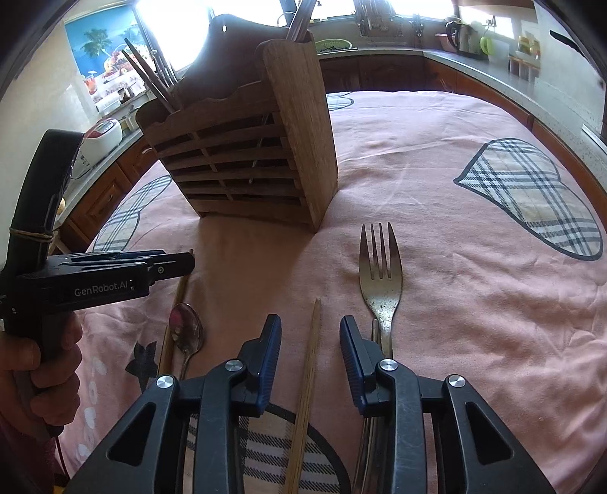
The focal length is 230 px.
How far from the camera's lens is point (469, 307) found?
115mm

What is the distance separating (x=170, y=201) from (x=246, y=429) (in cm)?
29.1

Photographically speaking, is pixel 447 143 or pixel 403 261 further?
pixel 447 143

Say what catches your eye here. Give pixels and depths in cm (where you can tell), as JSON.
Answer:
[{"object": "chopstick", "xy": [178, 300]}, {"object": "pink tablecloth", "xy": [474, 303], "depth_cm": 11.5}, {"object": "spoon", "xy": [186, 331], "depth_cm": 13.9}, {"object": "metal fork", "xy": [381, 274], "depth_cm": 14.4}]

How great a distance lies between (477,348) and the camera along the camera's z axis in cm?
10.0

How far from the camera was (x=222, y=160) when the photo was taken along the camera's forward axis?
0.503ft

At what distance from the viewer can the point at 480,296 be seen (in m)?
0.12

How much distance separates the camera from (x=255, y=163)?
0.15 metres

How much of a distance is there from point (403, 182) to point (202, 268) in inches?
7.63

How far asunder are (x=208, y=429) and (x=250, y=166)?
0.503 ft

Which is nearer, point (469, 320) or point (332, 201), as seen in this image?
point (469, 320)

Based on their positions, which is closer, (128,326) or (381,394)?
(381,394)

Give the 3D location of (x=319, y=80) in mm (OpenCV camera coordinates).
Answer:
(8, -126, 129)

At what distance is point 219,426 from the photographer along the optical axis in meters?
0.05

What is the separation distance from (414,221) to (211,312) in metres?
0.17

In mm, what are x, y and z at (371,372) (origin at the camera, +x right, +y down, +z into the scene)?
(23, 41, 76)

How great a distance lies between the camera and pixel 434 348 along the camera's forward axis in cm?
11.0

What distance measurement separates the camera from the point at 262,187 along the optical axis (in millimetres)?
164
